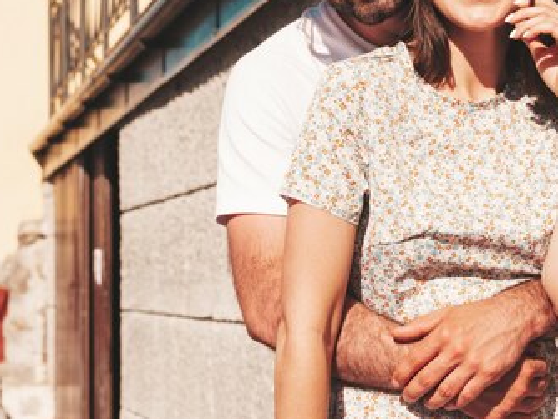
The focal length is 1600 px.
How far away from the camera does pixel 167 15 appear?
24.3 ft

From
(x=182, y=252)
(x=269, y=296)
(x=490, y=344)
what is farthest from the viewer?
(x=182, y=252)

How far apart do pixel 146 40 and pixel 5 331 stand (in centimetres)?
861

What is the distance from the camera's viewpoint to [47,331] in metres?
15.2

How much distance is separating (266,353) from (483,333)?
12.0 feet

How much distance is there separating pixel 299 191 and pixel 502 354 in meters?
0.35

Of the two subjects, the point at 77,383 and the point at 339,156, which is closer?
the point at 339,156

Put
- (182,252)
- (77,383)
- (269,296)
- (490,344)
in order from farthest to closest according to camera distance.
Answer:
(77,383), (182,252), (269,296), (490,344)

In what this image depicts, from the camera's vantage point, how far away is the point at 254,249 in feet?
8.92

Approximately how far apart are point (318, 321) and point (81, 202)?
10034mm

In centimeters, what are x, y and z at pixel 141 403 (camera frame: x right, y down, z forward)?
(-76, 107, 892)

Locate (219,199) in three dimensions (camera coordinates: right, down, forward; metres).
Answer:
(-0.10, -0.02, 2.78)

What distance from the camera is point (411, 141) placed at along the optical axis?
223 centimetres

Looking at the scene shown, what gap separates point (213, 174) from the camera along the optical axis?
21.9 ft

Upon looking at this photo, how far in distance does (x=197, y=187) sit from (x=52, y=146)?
6.93 meters

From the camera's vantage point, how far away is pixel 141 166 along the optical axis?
877 centimetres

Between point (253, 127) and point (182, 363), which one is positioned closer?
point (253, 127)

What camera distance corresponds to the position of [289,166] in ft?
7.38

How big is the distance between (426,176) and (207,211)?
467cm

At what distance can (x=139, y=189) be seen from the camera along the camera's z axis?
348 inches

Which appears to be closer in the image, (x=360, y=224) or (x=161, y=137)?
(x=360, y=224)

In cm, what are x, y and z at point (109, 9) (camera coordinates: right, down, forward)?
(-112, -132, 1051)

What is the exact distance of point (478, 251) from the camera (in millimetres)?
2204
